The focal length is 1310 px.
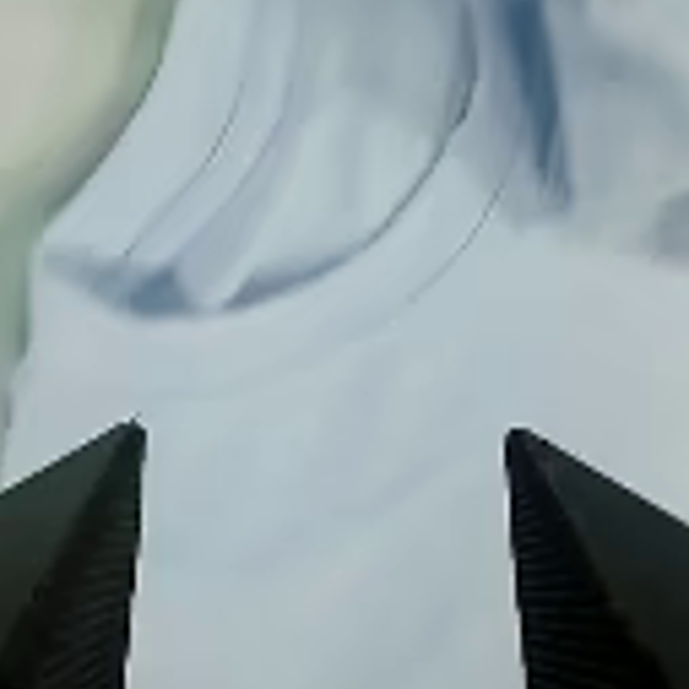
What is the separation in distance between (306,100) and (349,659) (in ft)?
0.57

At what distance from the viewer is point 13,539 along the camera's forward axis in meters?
0.09

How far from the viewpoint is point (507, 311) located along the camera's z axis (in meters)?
0.38

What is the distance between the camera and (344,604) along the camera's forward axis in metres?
0.39

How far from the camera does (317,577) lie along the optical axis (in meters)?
0.38

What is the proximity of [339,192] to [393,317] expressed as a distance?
4.3 cm

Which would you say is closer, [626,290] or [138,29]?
[138,29]

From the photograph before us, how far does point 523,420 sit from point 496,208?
0.237ft

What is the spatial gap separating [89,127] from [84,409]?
6.8cm

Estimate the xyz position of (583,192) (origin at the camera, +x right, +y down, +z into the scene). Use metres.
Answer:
(0.070, -0.045, 0.380)

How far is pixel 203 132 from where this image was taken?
1.002 ft

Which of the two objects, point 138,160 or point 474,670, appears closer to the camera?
point 138,160

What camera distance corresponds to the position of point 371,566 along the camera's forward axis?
38.6cm

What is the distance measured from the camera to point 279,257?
0.33m

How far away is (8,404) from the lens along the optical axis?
30.2 centimetres

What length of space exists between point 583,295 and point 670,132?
0.06 meters

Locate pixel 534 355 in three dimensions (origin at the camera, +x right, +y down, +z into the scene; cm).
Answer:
(5.7, 0.3, 39.3)

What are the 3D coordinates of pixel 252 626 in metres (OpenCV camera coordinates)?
(-0.026, 0.079, 0.368)

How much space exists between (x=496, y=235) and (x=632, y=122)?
56mm

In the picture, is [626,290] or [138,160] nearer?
[138,160]

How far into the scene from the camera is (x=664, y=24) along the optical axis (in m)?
0.38
